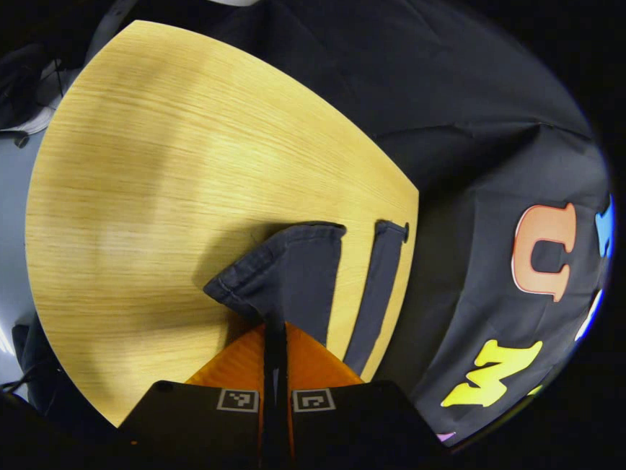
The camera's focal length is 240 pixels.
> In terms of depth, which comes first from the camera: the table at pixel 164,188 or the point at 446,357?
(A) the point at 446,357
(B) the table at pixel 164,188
B
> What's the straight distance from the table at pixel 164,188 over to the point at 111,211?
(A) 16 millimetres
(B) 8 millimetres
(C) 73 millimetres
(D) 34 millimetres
D
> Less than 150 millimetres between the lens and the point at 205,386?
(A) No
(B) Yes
B
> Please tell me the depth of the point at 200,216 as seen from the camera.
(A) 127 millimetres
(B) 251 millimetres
A
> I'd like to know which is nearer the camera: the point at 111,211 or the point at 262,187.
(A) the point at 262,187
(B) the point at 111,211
B
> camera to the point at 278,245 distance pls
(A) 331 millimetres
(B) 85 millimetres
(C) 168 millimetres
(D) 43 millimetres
C
